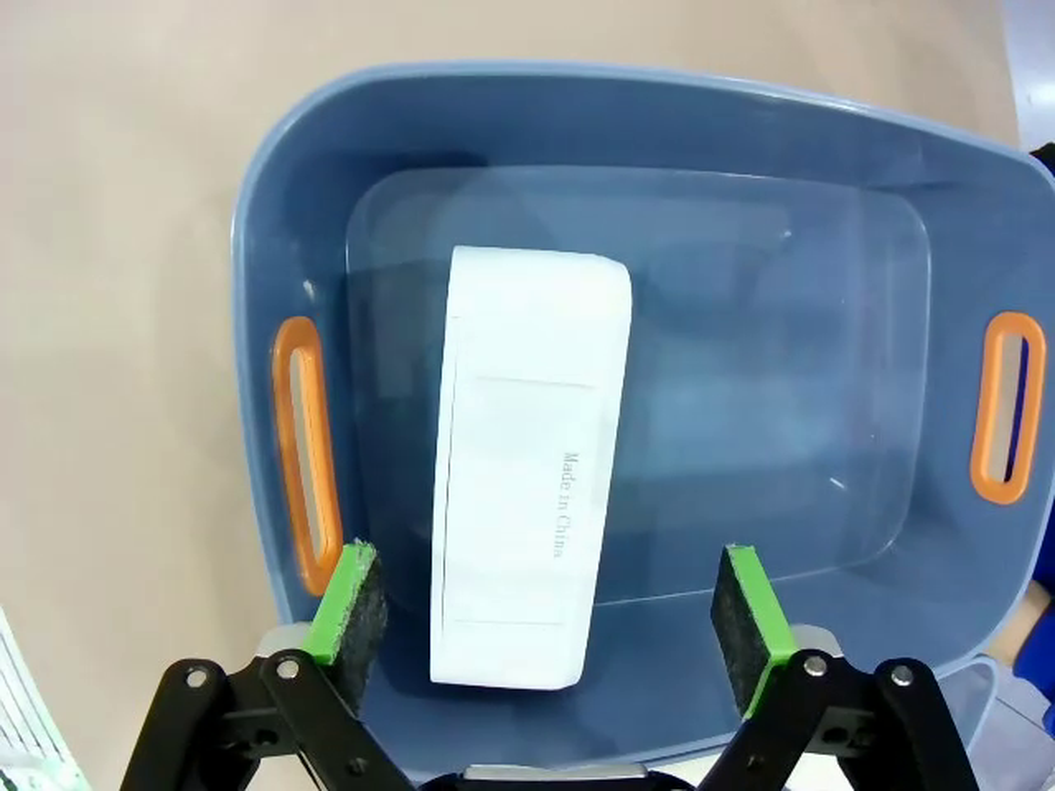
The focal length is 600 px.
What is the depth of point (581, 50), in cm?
21.0
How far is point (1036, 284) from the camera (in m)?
0.174
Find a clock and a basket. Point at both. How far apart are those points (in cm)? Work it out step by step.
Clock: at (528, 462), depth ≈ 15.4 cm
Basket: at (660, 117), depth ≈ 15.5 cm
Offset across the image ≈ 10.4 cm
Depth offset = 15.5 − 15.4 = 0.1 cm
Total distance = √(offset across the image² + depth offset²) = √(10.4² + 0.1²) = 10.4 cm
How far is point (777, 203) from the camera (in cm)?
22.2
